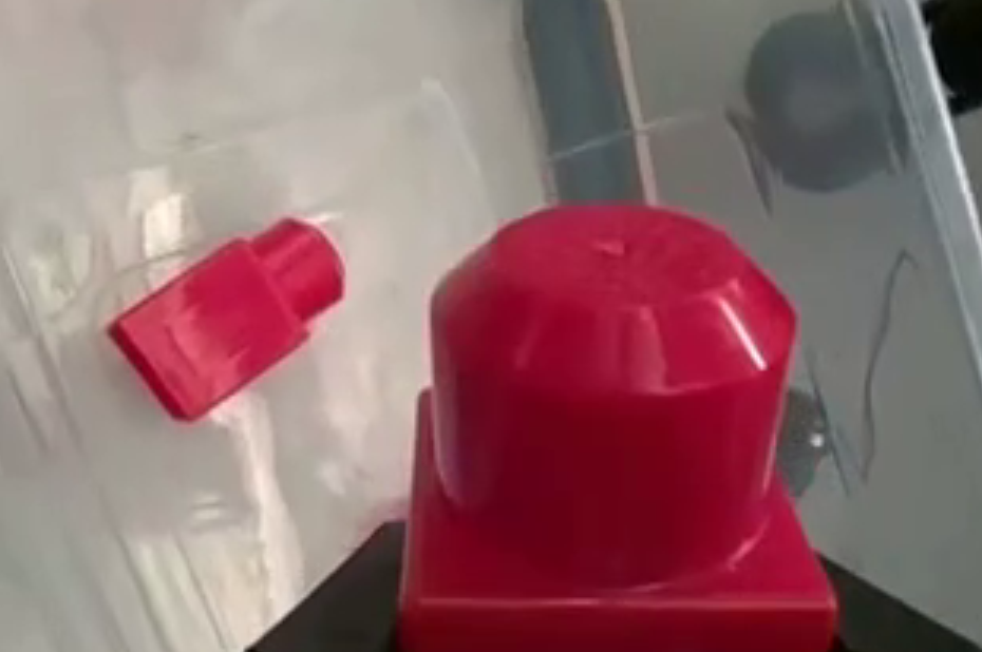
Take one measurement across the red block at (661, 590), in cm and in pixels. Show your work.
True span ≈ 3.2 cm
Edges: (400, 590), (831, 590)
Apparent span = 831 - 400 = 431 px
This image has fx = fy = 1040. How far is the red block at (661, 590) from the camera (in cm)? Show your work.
Depth = focal length * true span / apparent span = 1040 * 3.2 / 431 = 7.7 cm
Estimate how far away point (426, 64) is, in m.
0.317
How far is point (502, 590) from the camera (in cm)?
7.8
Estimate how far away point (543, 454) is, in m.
0.075
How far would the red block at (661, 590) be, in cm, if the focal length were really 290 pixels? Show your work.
Depth = focal length * true span / apparent span = 290 * 3.2 / 431 = 2.2 cm
